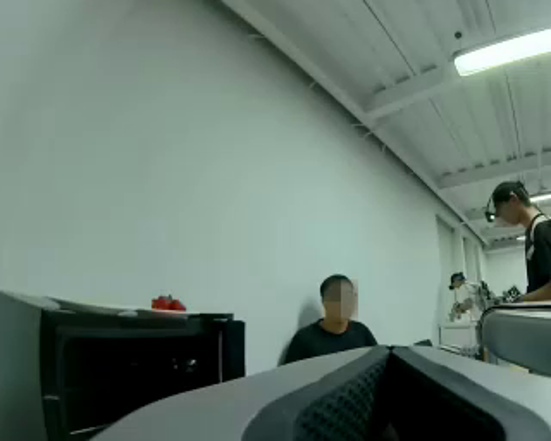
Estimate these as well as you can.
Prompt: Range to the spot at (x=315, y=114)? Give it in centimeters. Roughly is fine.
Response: 197

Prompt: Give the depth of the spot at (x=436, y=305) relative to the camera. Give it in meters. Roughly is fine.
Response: 2.87

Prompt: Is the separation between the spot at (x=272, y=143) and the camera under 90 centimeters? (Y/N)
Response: N

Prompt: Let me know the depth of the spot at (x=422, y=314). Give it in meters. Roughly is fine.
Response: 2.58

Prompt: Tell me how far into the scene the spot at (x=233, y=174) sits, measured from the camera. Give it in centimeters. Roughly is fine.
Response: 150

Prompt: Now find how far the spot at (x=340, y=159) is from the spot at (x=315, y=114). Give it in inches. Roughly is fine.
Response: 16

